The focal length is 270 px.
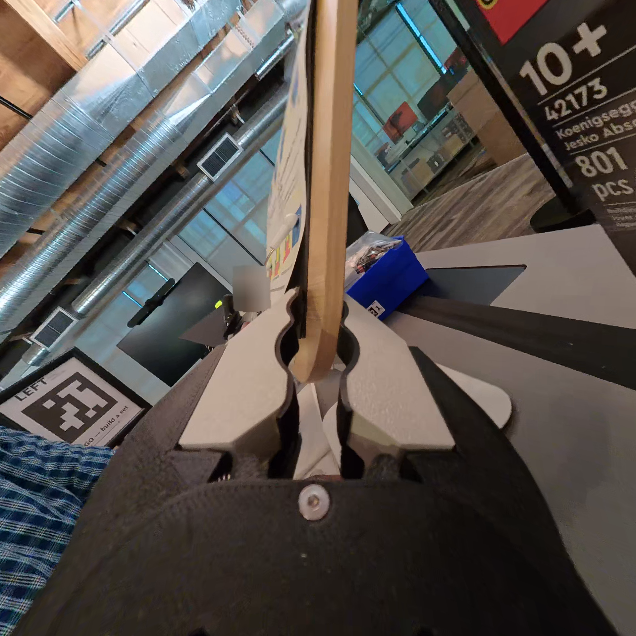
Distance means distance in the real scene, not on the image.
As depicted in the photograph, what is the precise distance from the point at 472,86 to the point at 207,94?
269.1 centimetres

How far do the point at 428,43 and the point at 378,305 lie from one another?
6.844m

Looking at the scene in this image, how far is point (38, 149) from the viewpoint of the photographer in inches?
82.15

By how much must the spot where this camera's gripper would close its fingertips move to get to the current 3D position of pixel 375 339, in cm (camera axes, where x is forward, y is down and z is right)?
(-5.6, 2.3, 2.0)

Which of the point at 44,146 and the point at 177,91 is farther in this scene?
the point at 177,91

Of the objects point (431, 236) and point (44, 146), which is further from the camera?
point (431, 236)

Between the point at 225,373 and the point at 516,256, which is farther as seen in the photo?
the point at 516,256

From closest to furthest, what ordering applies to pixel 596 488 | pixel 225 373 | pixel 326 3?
pixel 225 373, pixel 326 3, pixel 596 488

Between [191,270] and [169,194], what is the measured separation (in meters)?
1.760

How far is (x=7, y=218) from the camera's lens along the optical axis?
7.366 feet

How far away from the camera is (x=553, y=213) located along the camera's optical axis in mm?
1497

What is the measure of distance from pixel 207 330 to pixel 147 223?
13.544ft

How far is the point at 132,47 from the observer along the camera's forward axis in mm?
2145

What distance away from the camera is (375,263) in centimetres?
53.1

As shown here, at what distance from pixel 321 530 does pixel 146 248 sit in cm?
530.3

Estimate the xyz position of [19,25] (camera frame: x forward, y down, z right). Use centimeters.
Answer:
(195.3, -214.2, -218.3)

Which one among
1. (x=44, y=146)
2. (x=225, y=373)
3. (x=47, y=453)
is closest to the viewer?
(x=225, y=373)

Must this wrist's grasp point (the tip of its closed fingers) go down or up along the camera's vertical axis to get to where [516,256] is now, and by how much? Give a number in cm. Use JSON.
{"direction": "up", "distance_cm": 7.2}

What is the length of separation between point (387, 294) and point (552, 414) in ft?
1.186

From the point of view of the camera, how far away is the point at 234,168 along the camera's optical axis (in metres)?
4.892

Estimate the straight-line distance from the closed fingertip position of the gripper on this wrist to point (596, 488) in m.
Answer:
0.197

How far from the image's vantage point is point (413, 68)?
4.955 metres

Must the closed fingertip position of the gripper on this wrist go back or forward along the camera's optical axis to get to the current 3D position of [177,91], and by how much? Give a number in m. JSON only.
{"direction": "forward", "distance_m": 2.658}

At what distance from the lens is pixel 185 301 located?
3.835 m

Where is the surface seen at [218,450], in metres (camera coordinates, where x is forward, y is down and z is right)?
(0.062, 0.031, -0.023)

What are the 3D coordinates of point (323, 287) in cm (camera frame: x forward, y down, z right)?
(11.4, -1.3, 0.2)

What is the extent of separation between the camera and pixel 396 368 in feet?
0.278
